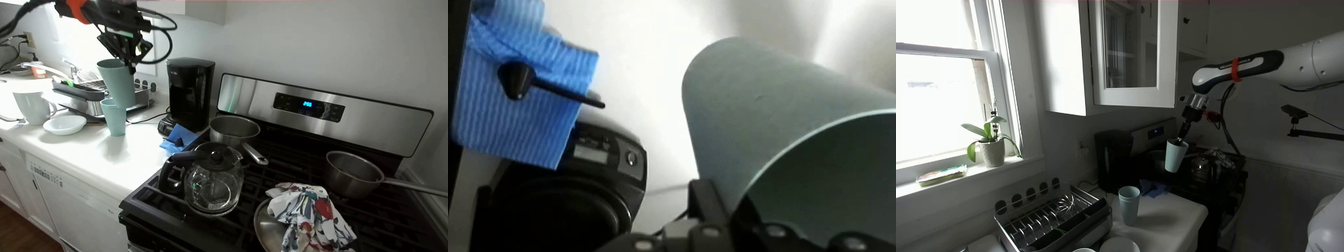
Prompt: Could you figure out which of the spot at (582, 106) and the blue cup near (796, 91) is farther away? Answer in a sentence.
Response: The spot at (582, 106) sits farther back.

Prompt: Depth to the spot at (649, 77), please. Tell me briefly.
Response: 48.5 centimeters, roughly.

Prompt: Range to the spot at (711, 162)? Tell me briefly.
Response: Maybe 17.5 centimeters.

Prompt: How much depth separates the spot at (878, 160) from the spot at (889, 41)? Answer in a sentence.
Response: I'd say 31.2 centimeters.

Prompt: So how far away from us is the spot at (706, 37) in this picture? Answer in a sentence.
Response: That's 47.2 centimeters.

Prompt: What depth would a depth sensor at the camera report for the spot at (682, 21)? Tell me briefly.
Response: Roughly 45.6 centimeters from the viewpoint.

